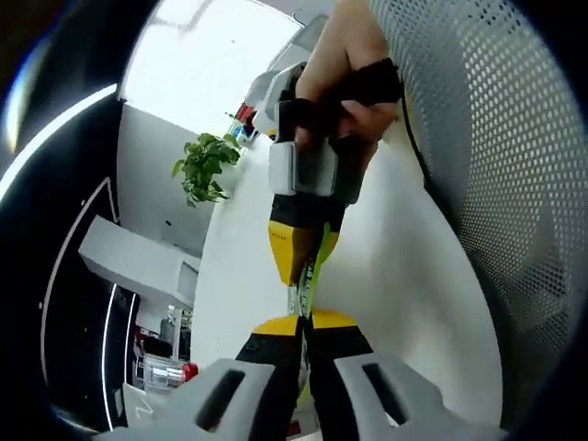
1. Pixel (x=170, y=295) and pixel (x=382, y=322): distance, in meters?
~2.856m
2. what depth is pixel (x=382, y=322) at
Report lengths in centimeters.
~12.8cm
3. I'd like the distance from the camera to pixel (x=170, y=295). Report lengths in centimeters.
~209.7cm
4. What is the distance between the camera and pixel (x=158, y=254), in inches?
~90.1in
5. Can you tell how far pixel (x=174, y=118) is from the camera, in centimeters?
~180.8cm
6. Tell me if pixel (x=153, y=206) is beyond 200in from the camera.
nope
